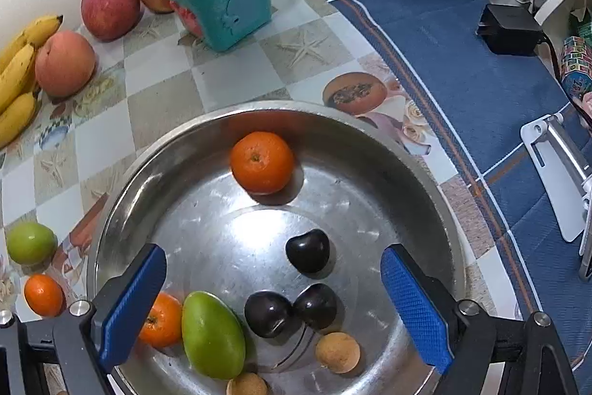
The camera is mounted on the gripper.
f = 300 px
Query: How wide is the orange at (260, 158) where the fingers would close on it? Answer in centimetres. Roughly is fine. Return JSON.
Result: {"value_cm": 4}
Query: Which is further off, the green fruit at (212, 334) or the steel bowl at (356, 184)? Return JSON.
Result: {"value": "steel bowl"}
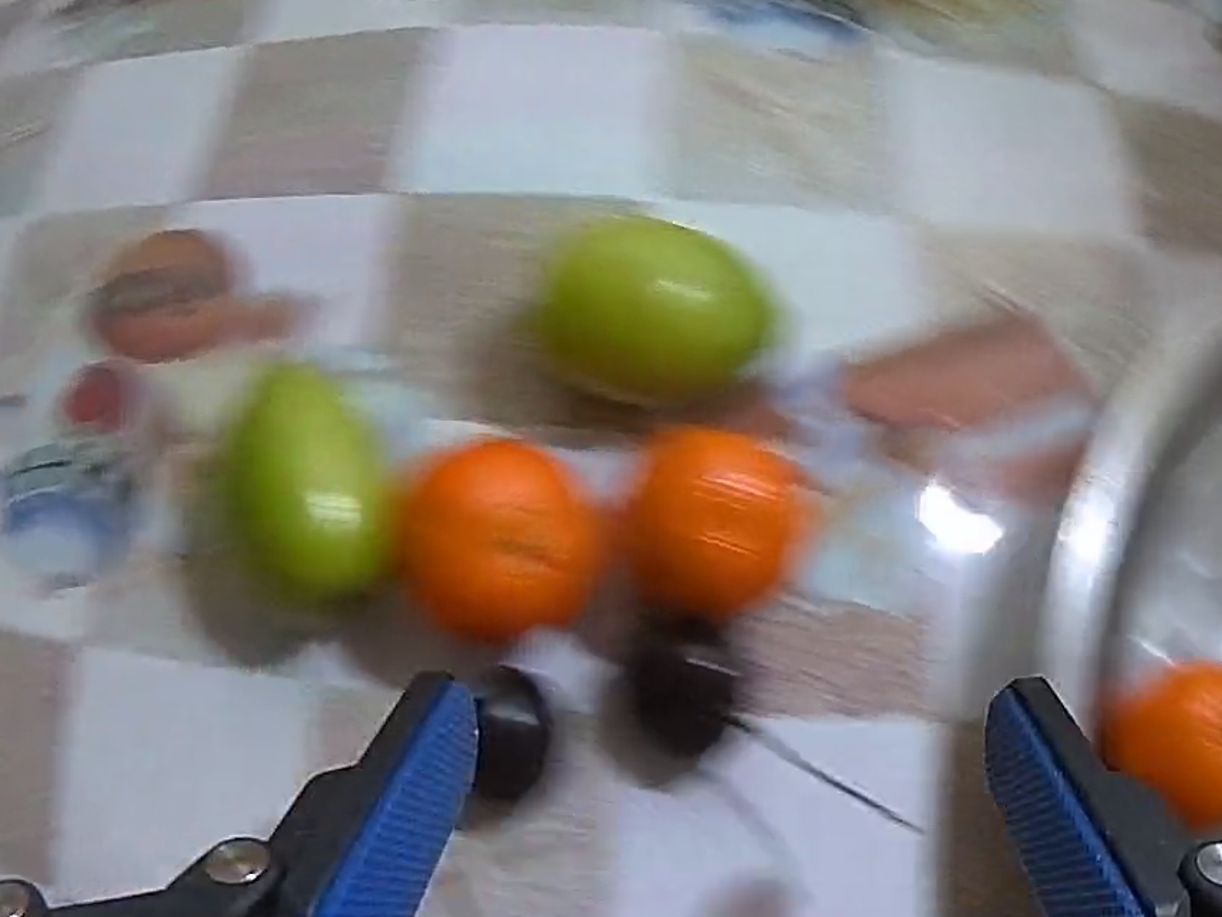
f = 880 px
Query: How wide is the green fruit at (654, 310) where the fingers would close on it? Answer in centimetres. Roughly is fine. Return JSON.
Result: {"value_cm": 5}
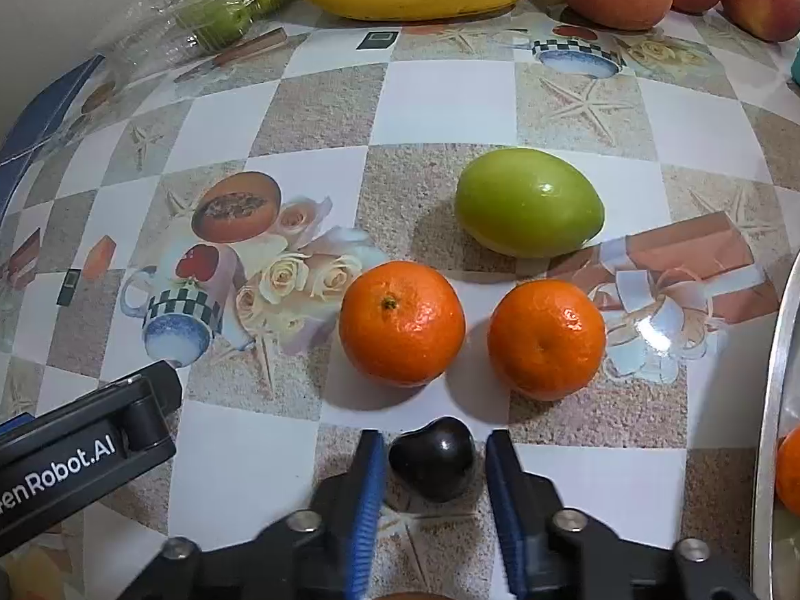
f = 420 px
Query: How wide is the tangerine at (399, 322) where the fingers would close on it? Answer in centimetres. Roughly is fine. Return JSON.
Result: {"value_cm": 4}
